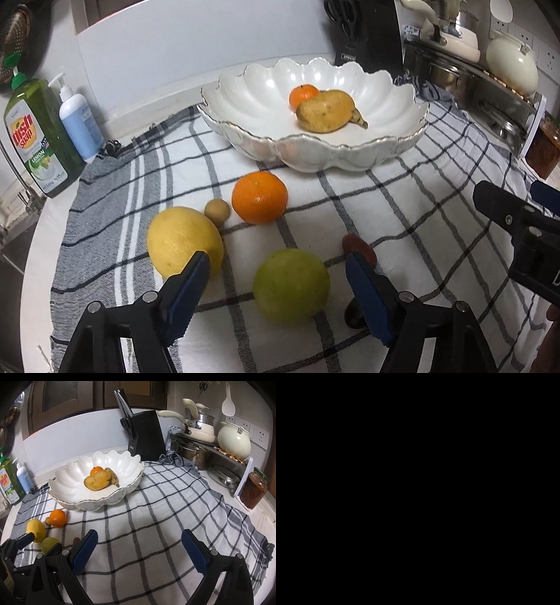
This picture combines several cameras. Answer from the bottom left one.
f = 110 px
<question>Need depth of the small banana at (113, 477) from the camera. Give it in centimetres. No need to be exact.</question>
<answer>30 centimetres</answer>
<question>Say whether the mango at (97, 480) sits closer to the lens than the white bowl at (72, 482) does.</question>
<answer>yes</answer>
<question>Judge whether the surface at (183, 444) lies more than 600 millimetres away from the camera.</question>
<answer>no</answer>
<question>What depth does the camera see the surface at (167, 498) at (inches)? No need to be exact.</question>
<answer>11 inches</answer>
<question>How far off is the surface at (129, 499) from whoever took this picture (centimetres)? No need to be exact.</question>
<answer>27 centimetres</answer>
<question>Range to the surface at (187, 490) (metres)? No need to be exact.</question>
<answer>0.30 metres</answer>
